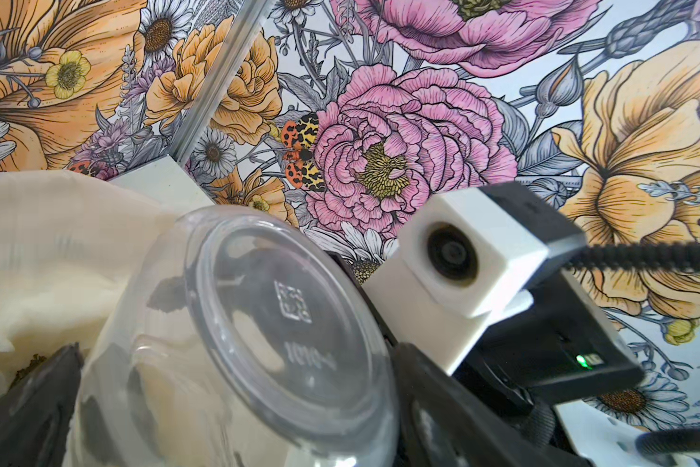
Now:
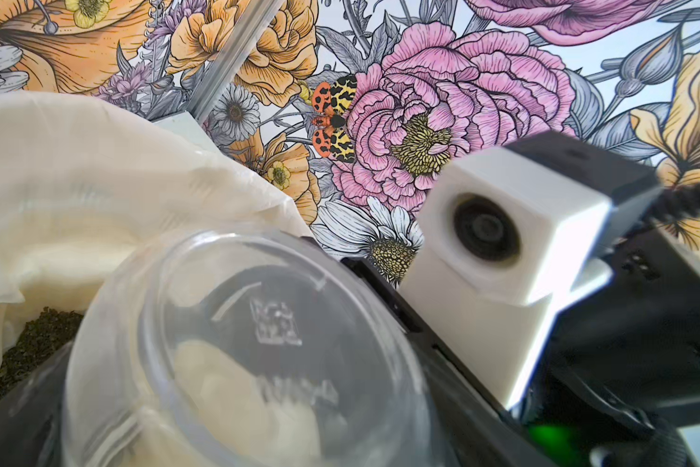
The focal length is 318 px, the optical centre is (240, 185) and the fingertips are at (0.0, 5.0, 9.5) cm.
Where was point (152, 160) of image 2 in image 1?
[121, 218]
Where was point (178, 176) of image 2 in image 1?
[146, 229]
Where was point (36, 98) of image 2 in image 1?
[16, 177]
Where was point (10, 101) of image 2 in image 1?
out of view
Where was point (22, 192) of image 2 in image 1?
[8, 255]
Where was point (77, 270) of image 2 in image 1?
[61, 317]
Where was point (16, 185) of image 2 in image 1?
[3, 251]
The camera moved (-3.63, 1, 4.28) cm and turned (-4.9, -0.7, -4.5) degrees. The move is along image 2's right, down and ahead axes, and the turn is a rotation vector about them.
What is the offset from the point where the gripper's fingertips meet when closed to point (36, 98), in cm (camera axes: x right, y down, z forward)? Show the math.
Same point in image 1: (16, 177)
Lens distortion: small, but non-square pixels can throw off triangulation
Estimated depth ≈ 17.1 cm
Right of the camera ≈ -11.0 cm
Down from the camera ≈ -4.4 cm
Offset = (right, down, depth) - fingertips = (-11.0, -4.4, 17.1) - (0.0, 5.0, 9.5) = (-11.0, -9.4, 7.6) cm
If I closed now, would that point be between the fingertips? no
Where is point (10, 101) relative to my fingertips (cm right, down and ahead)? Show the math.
Same point in image 1: out of view, so can't triangulate
Estimated depth ≈ 16.1 cm
Right of the camera ≈ -11.7 cm
Down from the camera ≈ -4.0 cm
Offset = (right, down, depth) - fingertips = (-11.7, -4.0, 16.1) - (0.0, 5.0, 9.5) = (-11.7, -9.0, 6.6) cm
If I closed now, would that point be between the fingertips? no
